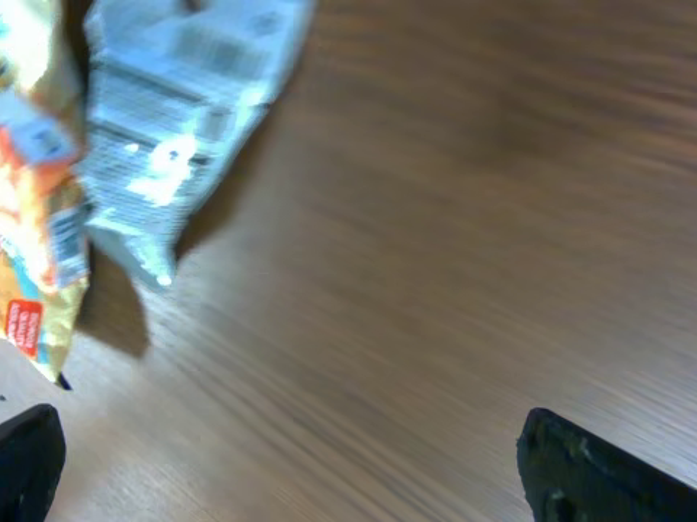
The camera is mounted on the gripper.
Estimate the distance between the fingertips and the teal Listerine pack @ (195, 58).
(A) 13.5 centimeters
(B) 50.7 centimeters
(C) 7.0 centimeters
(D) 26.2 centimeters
A
